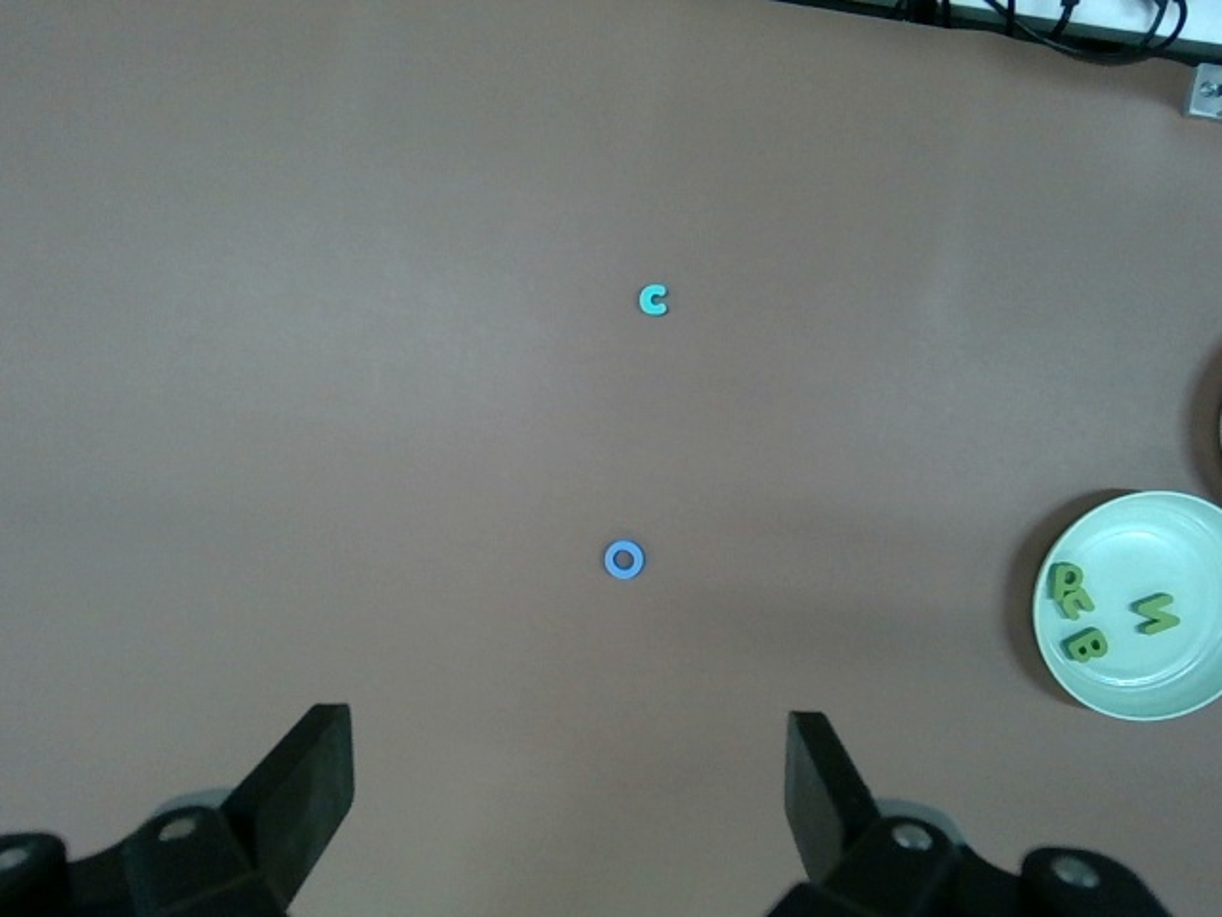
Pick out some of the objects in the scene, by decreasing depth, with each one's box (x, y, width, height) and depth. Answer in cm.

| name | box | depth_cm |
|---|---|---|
| light green bowl | [1033, 491, 189, 229] | 63.9 |
| green letter | [1064, 629, 43, 34] | 63.6 |
| green letter | [1132, 592, 48, 42] | 63.3 |

